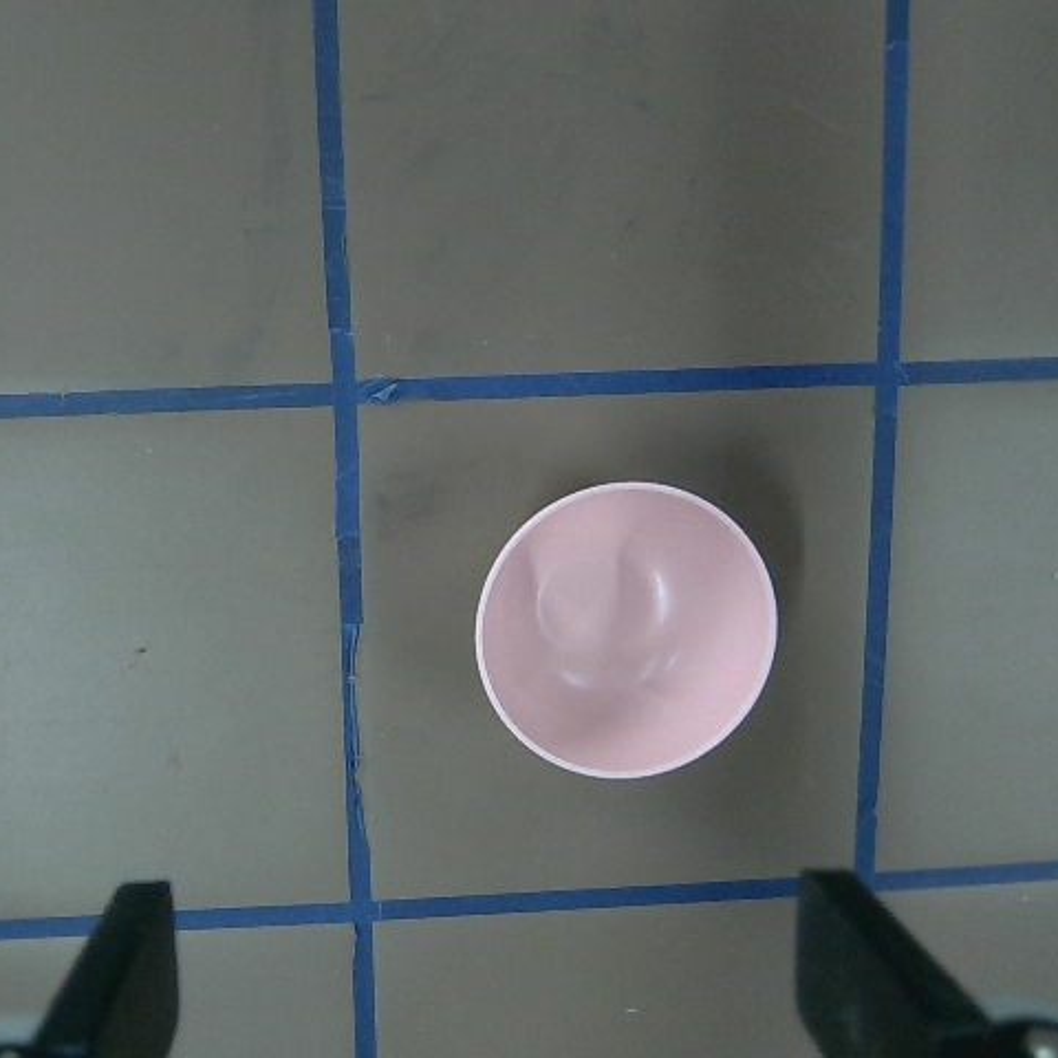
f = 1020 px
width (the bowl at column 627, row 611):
11.8 cm
